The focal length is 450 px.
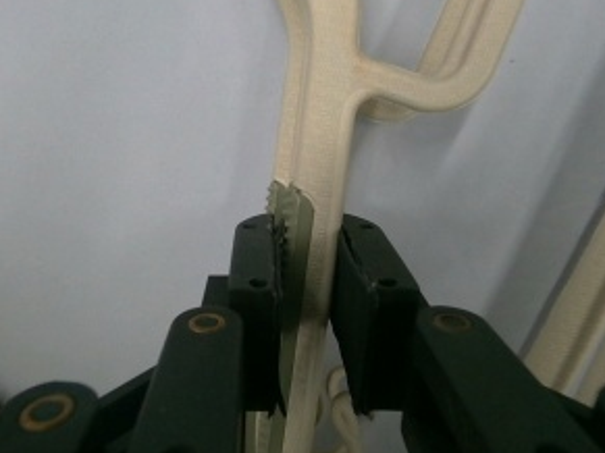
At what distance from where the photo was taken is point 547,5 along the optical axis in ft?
0.352

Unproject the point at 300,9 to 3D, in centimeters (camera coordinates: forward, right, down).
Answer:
(9.2, -0.1, -4.4)

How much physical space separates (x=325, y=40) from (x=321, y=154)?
0.070 feet

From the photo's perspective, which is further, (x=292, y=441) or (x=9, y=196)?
(x=9, y=196)

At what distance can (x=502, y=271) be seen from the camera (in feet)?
0.387

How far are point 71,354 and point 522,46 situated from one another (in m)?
0.146

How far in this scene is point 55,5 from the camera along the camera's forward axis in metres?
0.113

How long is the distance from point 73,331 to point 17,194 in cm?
4.4

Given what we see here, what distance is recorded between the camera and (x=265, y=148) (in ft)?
0.382

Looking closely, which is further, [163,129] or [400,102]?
[163,129]

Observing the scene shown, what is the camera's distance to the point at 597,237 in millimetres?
112

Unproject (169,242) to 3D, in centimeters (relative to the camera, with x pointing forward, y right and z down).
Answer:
(12.2, -3.7, 0.4)

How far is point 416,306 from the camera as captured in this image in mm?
73

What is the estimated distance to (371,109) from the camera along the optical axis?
10.8cm

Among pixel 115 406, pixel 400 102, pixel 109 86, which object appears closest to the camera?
pixel 115 406

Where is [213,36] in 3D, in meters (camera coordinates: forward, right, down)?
(0.113, -0.023, -0.048)

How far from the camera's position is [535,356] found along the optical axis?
0.374ft

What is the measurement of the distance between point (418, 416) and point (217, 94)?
8.7 cm

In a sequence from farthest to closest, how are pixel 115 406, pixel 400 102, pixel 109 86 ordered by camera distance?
1. pixel 109 86
2. pixel 400 102
3. pixel 115 406

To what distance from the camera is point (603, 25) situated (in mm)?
107

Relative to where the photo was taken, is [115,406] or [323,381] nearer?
[115,406]

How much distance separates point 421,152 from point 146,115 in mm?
71

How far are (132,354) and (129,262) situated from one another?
0.028 metres
